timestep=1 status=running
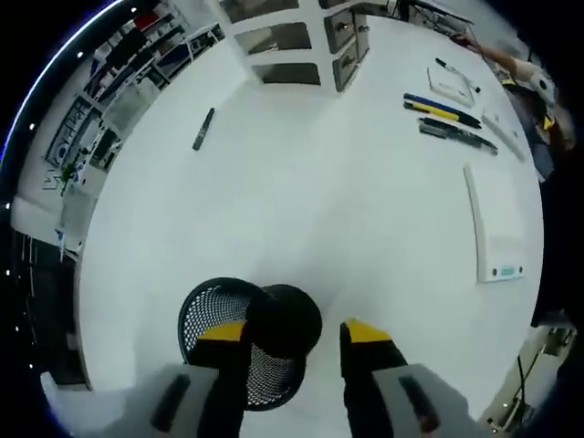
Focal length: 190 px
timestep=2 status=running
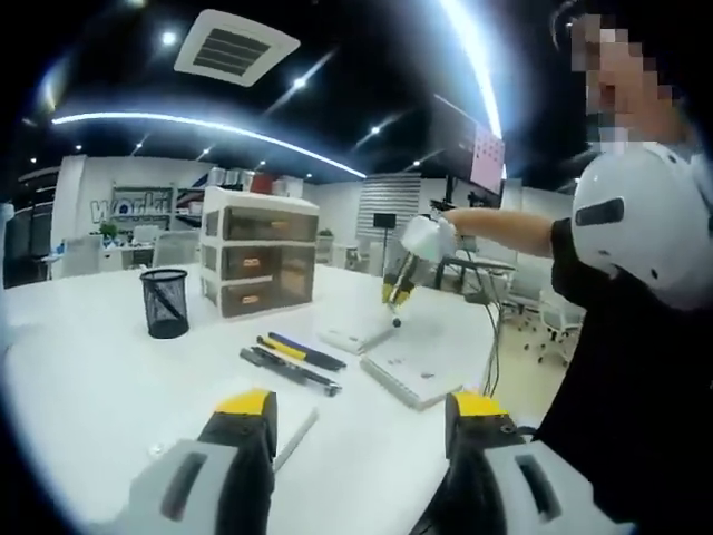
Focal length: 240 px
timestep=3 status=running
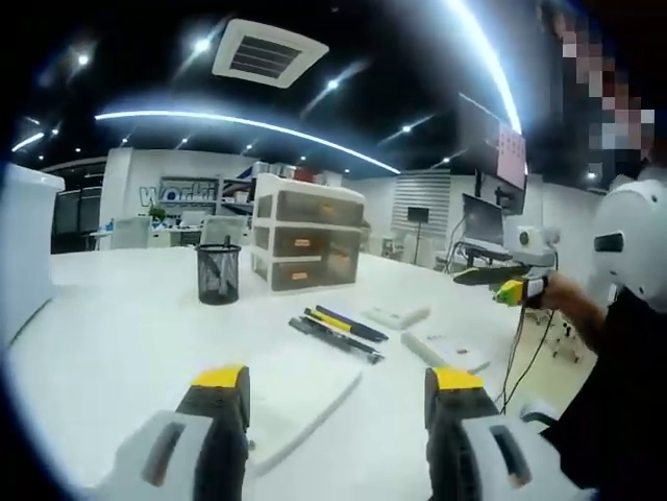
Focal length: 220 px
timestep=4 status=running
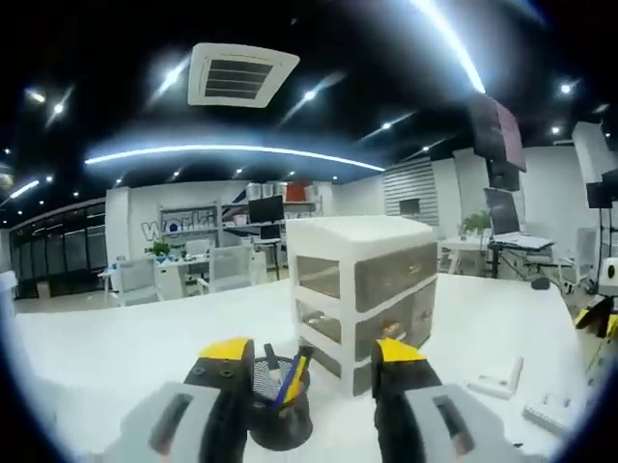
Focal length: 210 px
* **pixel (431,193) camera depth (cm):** 435
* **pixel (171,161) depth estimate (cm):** 324
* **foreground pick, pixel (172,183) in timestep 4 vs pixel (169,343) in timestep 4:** pixel (169,343) in timestep 4
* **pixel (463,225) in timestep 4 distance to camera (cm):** 276
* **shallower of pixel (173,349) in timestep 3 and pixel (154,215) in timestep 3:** pixel (173,349) in timestep 3
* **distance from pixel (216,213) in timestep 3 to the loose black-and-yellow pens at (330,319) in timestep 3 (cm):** 505
